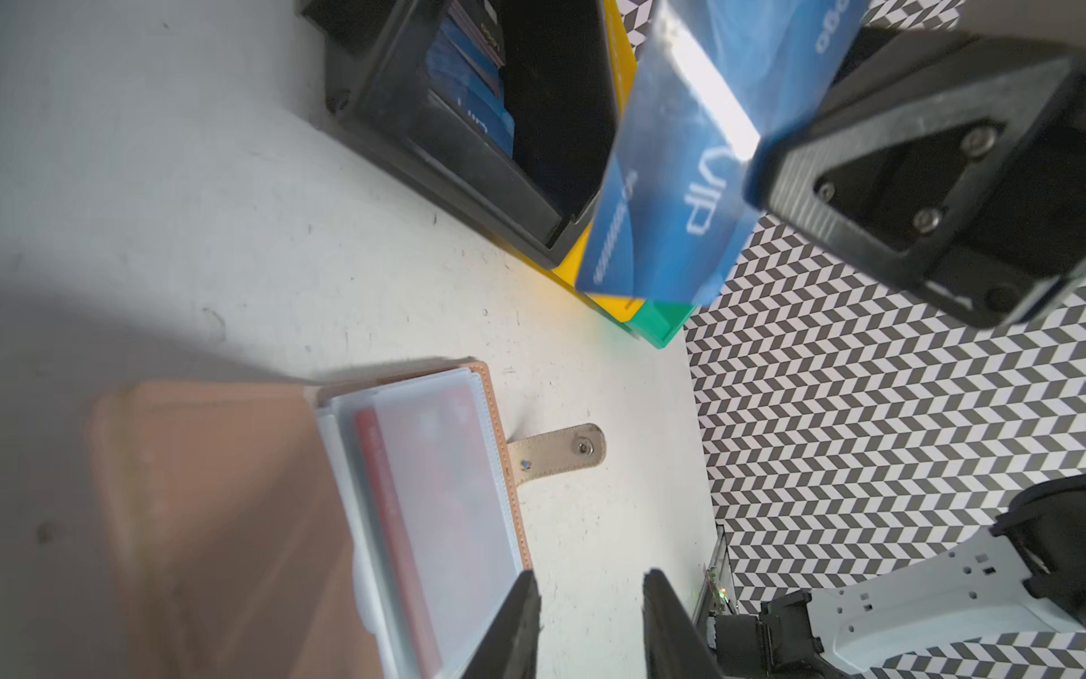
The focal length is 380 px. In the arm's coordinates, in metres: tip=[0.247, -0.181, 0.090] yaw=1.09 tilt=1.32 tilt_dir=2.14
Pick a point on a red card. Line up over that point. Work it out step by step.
Red card: at (412, 499)
Spot straight below the gripper: (372, 581)
Gap right in the picture ≈ 0.005 m
Gap up in the picture ≈ 0.024 m
Picture right, in the arm's axes = (cos(yaw), sin(yaw)) = (cos(1.09), sin(1.09)) = (0.462, 0.887)
Picture up, in the arm's axes = (-sin(yaw), cos(yaw)) = (-0.887, 0.462)
Move = gap right · picture right + gap up · picture up = 0.005 · (0.462, 0.887) + 0.024 · (-0.887, 0.462) = (-0.019, 0.016) m
New position = tip + move = (0.247, -0.181) + (-0.019, 0.016) = (0.228, -0.165) m
Length of the move = √((-0.019)² + 0.016²) = 0.025 m
Lined up already (within 0.02 m)? 0.025 ≥ 0.02, so no
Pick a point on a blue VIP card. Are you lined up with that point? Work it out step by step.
Blue VIP card: at (663, 194)
Spot straight below the gripper: (372, 581)
Gap right in the picture ≈ -0.026 m (measured parallel to the ground, though from here the point appears right of the landing spot)
Gap up in the picture ≈ 0.081 m
Picture right, in the arm's axes = (cos(yaw), sin(yaw)) = (cos(1.09), sin(1.09)) = (0.462, 0.887)
Picture up, in the arm's axes = (-sin(yaw), cos(yaw)) = (-0.887, 0.462)
Move = gap right · picture right + gap up · picture up = -0.026 · (0.462, 0.887) + 0.081 · (-0.887, 0.462) = (-0.084, 0.014) m
New position = tip + move = (0.247, -0.181) + (-0.084, 0.014) = (0.163, -0.167) m
Length of the move = √((-0.084)² + 0.014²) = 0.085 m
Lined up (within 0.02 m)? 0.085 ≥ 0.02, so no
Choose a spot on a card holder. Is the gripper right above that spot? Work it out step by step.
Card holder: at (205, 499)
Spot straight below the gripper: (372, 581)
Gap right in the picture ≈ -0.052 m
Gap up in the picture ≈ 0.015 m
Picture right, in the arm's axes = (cos(yaw), sin(yaw)) = (cos(1.09), sin(1.09)) = (0.462, 0.887)
Picture up, in the arm's axes = (-sin(yaw), cos(yaw)) = (-0.887, 0.462)
Move = gap right · picture right + gap up · picture up = -0.052 · (0.462, 0.887) + 0.015 · (-0.887, 0.462) = (-0.037, -0.039) m
New position = tip + move = (0.247, -0.181) + (-0.037, -0.039) = (0.210, -0.220) m
Length of the move = √((-0.037)² + (-0.039)²) = 0.054 m
Lined up (within 0.02 m)? 0.054 ≥ 0.02, so no
